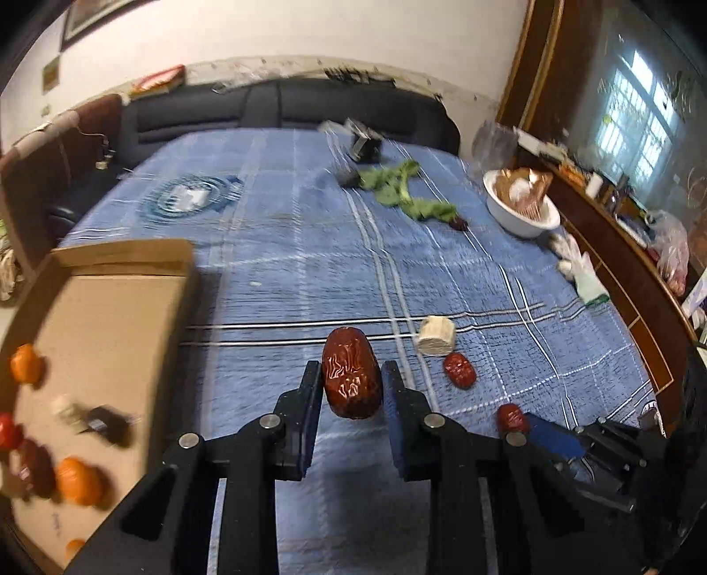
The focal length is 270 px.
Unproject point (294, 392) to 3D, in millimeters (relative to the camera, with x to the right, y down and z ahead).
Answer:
(-21, 35, 94)

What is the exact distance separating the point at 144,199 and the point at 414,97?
1.281 metres

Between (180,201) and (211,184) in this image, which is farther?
(211,184)

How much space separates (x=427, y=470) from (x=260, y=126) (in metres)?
1.349

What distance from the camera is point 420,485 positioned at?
138 millimetres

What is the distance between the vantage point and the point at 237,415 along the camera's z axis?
15.1cm

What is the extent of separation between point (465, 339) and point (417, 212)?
0.601 ft

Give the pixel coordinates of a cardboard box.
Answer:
(110, 309)

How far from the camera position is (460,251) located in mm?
296

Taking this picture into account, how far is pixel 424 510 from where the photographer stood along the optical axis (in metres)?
0.126

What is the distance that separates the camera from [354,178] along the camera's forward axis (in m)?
0.367

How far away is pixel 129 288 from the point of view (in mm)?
190

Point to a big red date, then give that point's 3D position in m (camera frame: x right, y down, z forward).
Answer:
(351, 380), at (0.000, 0.034, 0.108)

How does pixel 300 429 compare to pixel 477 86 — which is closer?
pixel 300 429

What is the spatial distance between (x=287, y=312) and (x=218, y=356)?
0.215ft

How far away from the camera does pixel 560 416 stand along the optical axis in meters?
0.176

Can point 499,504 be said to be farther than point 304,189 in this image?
No

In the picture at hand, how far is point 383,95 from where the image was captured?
102.8cm

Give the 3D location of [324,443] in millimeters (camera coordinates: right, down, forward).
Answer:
(-17, 90, 150)
